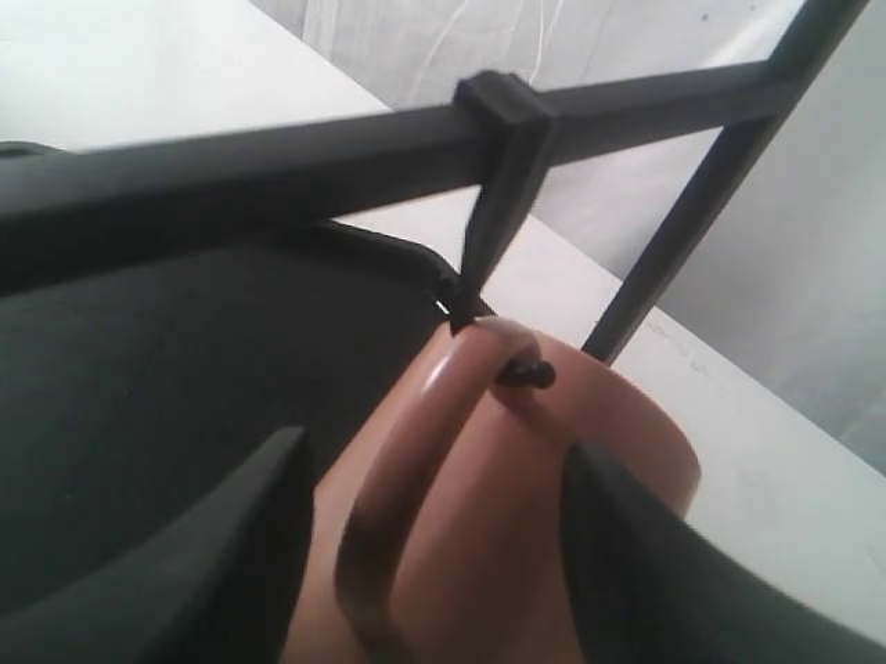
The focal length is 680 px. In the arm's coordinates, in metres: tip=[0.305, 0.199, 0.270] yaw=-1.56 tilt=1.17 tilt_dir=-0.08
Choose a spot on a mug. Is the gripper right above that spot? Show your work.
Mug: at (402, 491)
Where the gripper would land: (438, 484)
Gap right in the picture ~ -0.007 m
Gap up in the picture ~ -0.007 m
Picture right, in the arm's axes = (cos(yaw), sin(yaw)) = (cos(-1.56), sin(-1.56)) = (0.011, -1.000)
Picture up, in the arm's axes = (-sin(yaw), cos(yaw)) = (1.000, 0.011)
Move = gap right * picture right + gap up * picture up = -0.007 * (0.011, -1.000) + (-0.007) * (1.000, 0.011) = (-0.007, 0.007) m
New position = tip + move = (0.305, 0.199) + (-0.007, 0.007) = (0.298, 0.206) m
Distance to move = sqrt((-0.007)**2 + 0.007**2) = 0.010 m
Lined up (within 0.02 m)? 0.010 < 0.02, so yes
